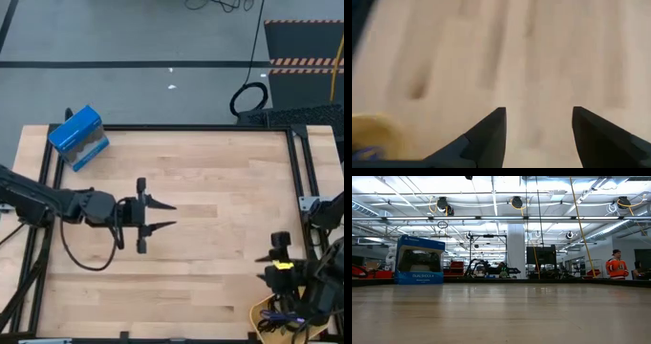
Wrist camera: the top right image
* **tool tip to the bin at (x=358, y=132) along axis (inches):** 4
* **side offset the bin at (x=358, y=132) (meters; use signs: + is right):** -0.18
